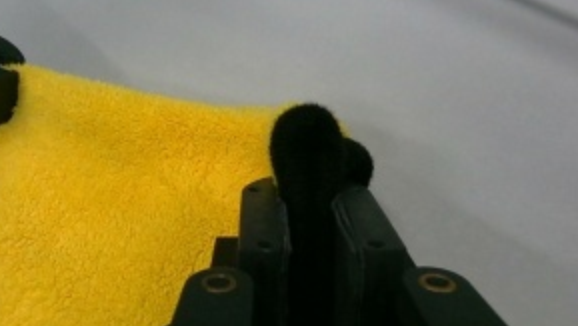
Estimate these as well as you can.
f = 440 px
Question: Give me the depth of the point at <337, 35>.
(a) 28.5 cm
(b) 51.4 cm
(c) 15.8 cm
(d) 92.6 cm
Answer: c

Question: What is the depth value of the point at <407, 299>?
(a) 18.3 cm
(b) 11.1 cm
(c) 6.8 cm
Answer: c

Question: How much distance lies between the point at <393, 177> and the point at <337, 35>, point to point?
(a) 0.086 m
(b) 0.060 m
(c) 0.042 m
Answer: b

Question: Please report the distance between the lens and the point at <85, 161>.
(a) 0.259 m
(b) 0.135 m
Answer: b

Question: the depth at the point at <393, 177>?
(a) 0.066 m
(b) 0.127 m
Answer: b

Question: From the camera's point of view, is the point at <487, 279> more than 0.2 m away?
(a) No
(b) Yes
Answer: a

